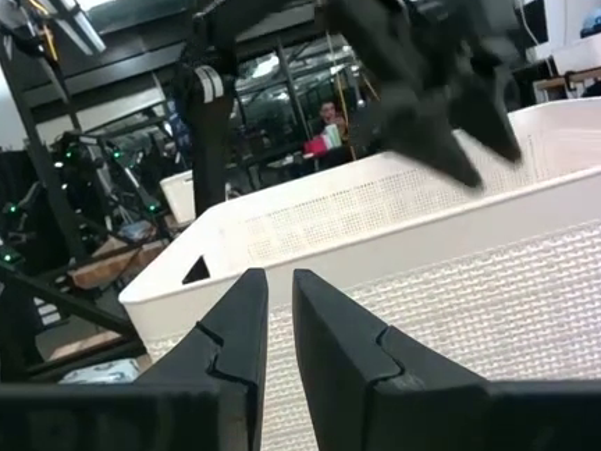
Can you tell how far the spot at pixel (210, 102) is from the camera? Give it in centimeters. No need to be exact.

62 centimeters

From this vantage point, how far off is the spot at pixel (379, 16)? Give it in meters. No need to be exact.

0.36 meters

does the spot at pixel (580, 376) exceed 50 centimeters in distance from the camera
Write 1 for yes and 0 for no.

0

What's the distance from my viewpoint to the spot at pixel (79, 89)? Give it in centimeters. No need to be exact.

392 centimeters

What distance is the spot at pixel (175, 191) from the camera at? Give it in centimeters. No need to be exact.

209 centimeters

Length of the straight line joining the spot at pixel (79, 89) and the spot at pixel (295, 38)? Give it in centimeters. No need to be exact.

209 centimeters

